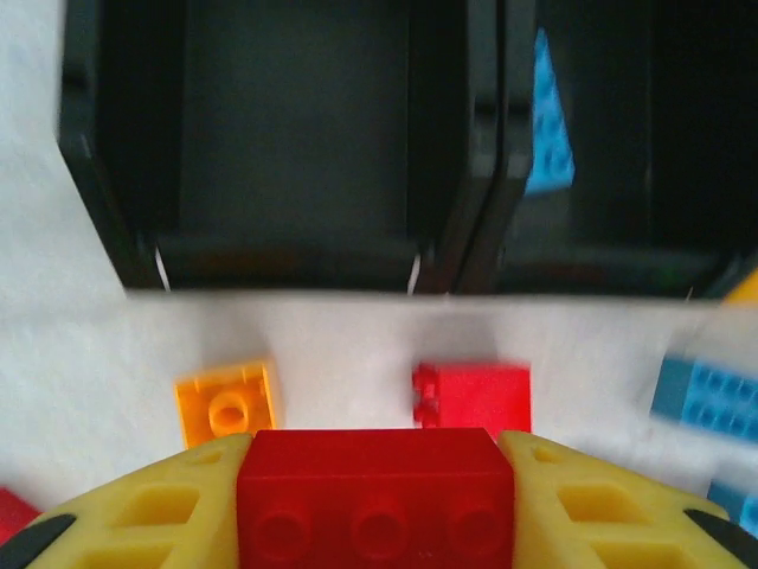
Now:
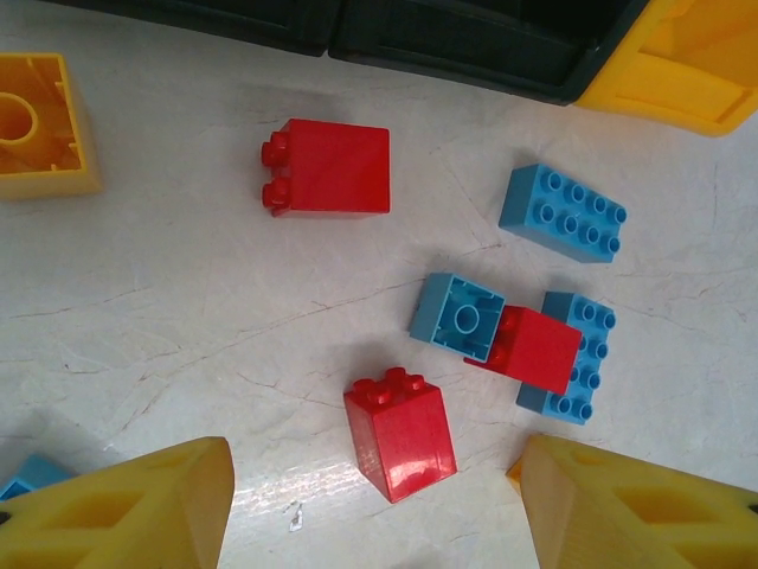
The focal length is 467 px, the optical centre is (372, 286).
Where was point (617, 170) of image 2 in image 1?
out of view
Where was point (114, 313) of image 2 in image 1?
hidden
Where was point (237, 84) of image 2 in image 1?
[390, 314]
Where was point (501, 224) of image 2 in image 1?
[654, 410]
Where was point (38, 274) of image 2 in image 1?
hidden
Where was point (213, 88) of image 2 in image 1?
[371, 320]
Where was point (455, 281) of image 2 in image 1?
hidden
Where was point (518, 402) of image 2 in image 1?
out of view
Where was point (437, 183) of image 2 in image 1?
[581, 377]
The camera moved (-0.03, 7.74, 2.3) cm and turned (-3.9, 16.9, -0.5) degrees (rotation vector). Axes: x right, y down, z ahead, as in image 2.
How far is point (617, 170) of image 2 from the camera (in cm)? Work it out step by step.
Same point in image 1: out of view, so can't triangulate
Estimated depth ≈ 27.1 cm
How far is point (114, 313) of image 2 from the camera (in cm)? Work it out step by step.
Same point in image 1: hidden, so can't triangulate
Estimated depth ≈ 16.7 cm
